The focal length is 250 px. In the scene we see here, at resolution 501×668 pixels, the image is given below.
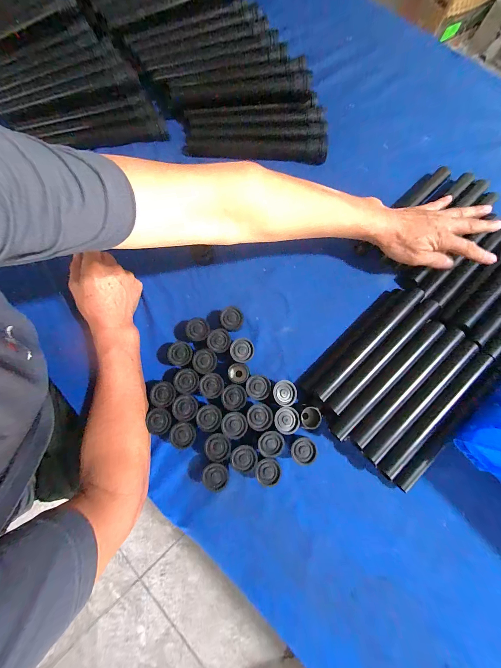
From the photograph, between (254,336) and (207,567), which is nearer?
(254,336)

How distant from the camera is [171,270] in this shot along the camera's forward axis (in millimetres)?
413

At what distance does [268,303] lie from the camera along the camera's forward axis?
0.413 meters

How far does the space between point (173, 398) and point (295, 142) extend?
1.604 ft

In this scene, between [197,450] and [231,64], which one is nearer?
[197,450]

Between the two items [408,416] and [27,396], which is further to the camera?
[408,416]

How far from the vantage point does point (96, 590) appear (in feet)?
2.913

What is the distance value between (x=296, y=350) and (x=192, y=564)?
1017mm

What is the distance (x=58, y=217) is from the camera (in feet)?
0.595

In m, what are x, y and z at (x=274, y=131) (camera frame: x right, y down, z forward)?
(0.045, -0.370, 0.449)

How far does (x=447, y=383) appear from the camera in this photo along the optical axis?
0.341 metres

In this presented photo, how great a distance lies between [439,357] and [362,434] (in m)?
0.158

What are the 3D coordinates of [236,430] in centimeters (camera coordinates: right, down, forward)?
(-1.9, 13.1, 33.5)

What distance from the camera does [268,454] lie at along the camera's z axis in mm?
331

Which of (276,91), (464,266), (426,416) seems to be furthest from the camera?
(276,91)

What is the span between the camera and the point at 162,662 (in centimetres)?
85.8

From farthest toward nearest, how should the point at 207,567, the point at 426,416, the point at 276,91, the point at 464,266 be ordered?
1. the point at 207,567
2. the point at 276,91
3. the point at 464,266
4. the point at 426,416

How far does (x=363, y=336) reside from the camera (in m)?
0.366

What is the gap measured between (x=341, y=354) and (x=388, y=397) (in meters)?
0.084

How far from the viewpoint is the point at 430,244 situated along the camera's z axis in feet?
1.139

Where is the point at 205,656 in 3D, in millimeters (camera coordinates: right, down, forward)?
(-156, 1114, 850)

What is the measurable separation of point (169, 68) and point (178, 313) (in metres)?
0.457

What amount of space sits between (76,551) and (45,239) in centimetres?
27.0
